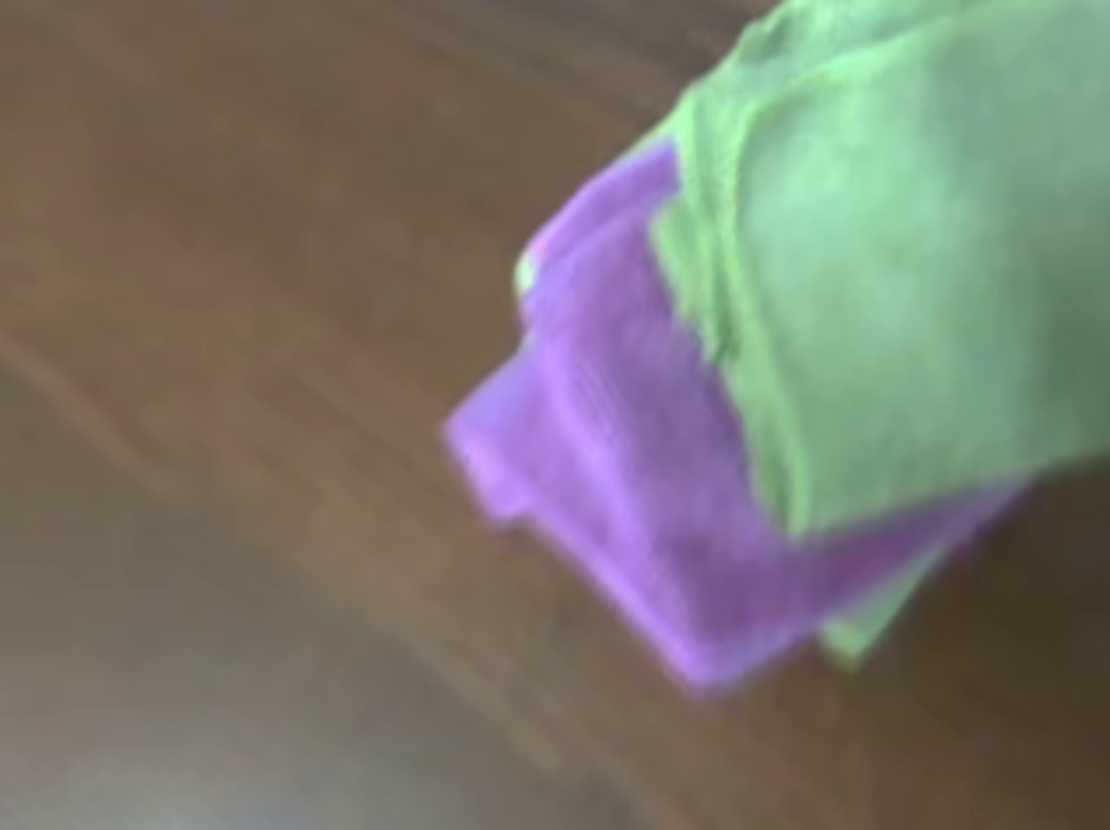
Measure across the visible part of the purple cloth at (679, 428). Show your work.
Actual span ~ 12.3 cm
Opposite edges: (533, 285), (855, 601)
Span in pixels = sqrt((855 - 533)**2 + (601 - 285)**2) = 451 px
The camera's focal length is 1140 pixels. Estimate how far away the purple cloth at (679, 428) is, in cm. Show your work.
Distance = focal length * actual span / span in pixels = 1140 * 12.3 / 451 = 31.1 cm
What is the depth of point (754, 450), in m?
0.280
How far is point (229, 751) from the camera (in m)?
0.372
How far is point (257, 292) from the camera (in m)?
0.415
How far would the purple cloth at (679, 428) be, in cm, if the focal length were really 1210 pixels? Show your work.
Distance = focal length * actual span / span in pixels = 1210 * 12.3 / 451 = 33.0 cm
